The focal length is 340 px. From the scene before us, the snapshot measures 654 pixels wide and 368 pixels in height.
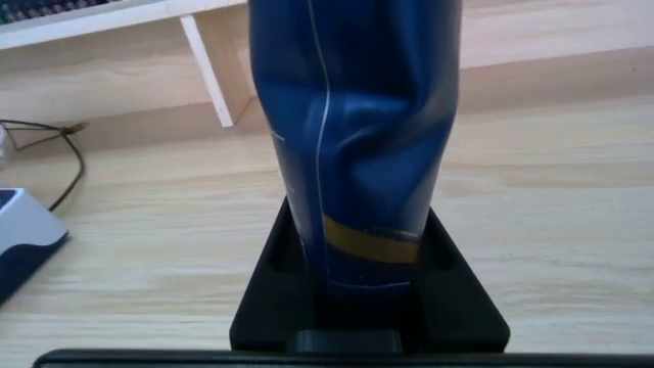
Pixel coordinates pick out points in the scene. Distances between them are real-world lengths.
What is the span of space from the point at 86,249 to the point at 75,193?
135 millimetres

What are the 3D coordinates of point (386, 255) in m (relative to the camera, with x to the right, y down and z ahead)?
(0.012, 0.014, 0.068)

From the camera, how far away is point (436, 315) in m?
0.070

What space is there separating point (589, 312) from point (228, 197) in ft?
1.027

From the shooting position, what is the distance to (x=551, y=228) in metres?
0.255

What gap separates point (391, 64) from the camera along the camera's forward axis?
4.8cm

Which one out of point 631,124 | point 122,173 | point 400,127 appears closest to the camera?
point 400,127

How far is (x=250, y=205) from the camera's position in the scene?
33.8 centimetres

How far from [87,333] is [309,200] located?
0.963 ft

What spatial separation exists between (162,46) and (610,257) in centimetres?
59.0

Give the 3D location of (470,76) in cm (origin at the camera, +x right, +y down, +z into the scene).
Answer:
(20.0, -15.1, 45.8)

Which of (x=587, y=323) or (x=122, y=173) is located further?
(x=122, y=173)

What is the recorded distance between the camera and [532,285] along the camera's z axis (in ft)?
0.735

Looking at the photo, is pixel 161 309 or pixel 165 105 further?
pixel 165 105

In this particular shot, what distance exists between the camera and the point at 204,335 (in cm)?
24.1

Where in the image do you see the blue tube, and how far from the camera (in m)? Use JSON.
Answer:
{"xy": [353, 153], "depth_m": 0.053}

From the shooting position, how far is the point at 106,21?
0.406 m

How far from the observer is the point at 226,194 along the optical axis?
0.361 metres
